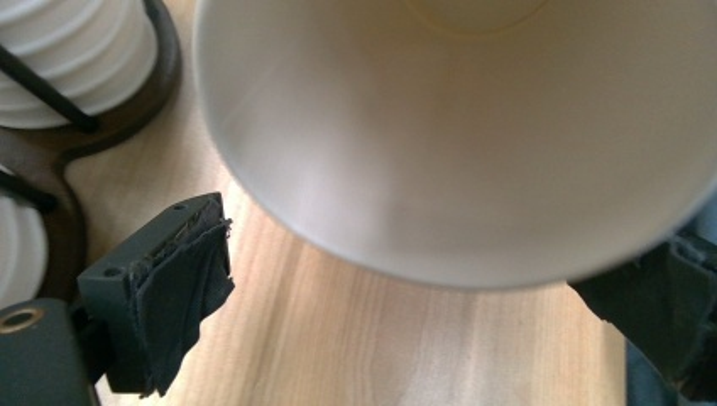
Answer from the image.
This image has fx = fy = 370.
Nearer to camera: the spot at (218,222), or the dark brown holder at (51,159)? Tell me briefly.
The spot at (218,222) is nearer the lens.
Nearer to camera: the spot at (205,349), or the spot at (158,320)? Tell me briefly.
The spot at (158,320) is nearer the lens.
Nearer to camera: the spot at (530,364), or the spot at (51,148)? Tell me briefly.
The spot at (51,148) is nearer the lens.
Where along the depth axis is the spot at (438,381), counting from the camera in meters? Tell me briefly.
About 0.173 meters.
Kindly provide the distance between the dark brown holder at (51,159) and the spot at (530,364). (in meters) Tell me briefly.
Best guess: 0.241 meters.
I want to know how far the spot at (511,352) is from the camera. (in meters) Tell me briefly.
Maybe 0.183 meters.
